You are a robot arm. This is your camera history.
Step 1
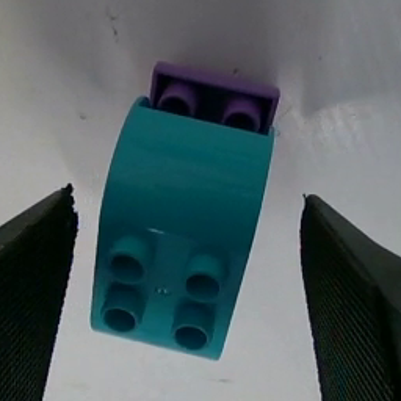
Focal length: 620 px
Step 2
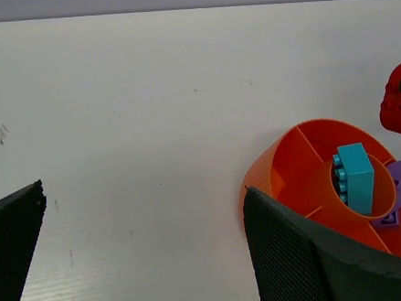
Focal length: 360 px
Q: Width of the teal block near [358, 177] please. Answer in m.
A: 0.030 m
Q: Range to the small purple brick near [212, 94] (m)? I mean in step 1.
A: 0.162 m
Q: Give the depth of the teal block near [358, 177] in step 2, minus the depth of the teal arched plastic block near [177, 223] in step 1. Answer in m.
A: 0.148 m
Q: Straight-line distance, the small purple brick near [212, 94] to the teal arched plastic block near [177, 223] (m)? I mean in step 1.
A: 0.046 m
